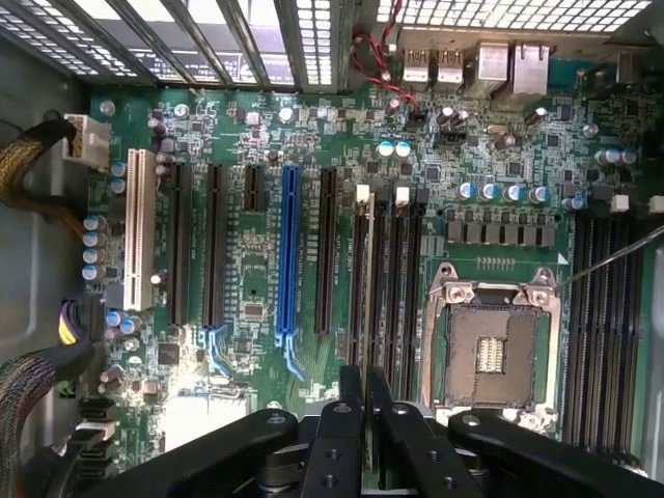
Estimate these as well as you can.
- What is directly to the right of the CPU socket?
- A group of long black memory slots is to the right of the CPU socket.
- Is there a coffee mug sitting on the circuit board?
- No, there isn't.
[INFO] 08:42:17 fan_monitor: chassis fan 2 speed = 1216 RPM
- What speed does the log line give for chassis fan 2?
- The log gives a speed of 1216 RPM for chassis fan 2.
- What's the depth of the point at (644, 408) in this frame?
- It's 229 mm away.
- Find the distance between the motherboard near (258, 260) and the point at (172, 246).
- ~47 mm
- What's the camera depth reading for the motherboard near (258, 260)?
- The depth is 230 mm.
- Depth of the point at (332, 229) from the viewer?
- Its depth is about 222 mm.
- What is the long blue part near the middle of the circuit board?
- An expansion card slot
